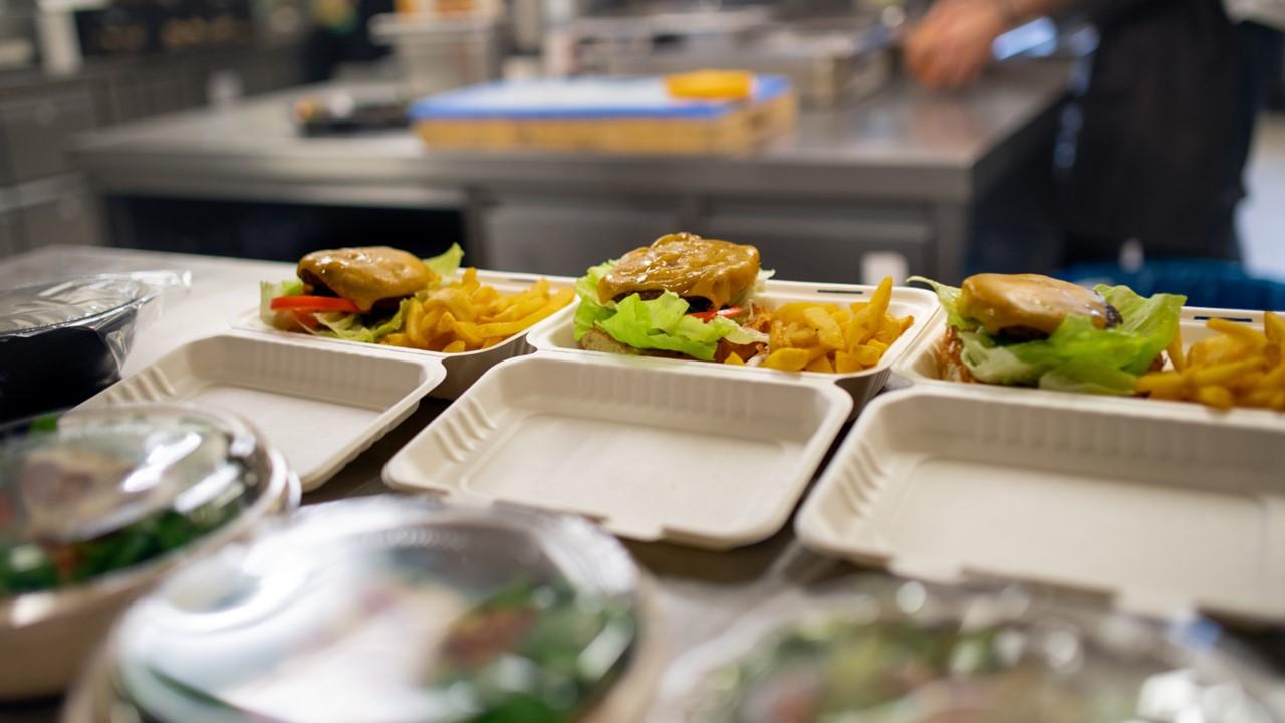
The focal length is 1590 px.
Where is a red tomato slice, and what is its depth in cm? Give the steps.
Location: (313, 303)
Endpoints: (273, 302), (360, 310)
Size in the image = sqrt((360 - 273)**2 + (310 - 302)**2) = 87 px
Actual size ~ 6.2 cm
Depth = focal length * actual size / size in the image = 1590 * 6.2 / 87 = 113.3 cm
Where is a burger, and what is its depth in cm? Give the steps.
Location: (1052, 333)
Endpoints: (948, 328), (1176, 336)
Size in the image = sqrt((1176 - 948)**2 + (336 - 328)**2) = 228 px
Actual size ~ 13.8 cm
Depth = focal length * actual size / size in the image = 1590 * 13.8 / 228 = 96.2 cm
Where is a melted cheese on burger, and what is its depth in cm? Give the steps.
Location: (1027, 302)
Endpoints: (959, 298), (1106, 306)
Size in the image = sqrt((1106 - 959)**2 + (306 - 298)**2) = 147 px
Actual size ~ 9.0 cm
Depth = focal length * actual size / size in the image = 1590 * 9.0 / 147 = 97.3 cm
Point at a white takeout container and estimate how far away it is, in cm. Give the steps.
Location: (629, 447)
Endpoints: (410, 443), (826, 447)
Size in the image = sqrt((826 - 410)**2 + (447 - 443)**2) = 416 px
Actual size ~ 25.8 cm
Depth = focal length * actual size / size in the image = 1590 * 25.8 / 416 = 98.6 cm
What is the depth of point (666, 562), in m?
0.866
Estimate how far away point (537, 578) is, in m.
0.762
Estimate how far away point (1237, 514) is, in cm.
88.1
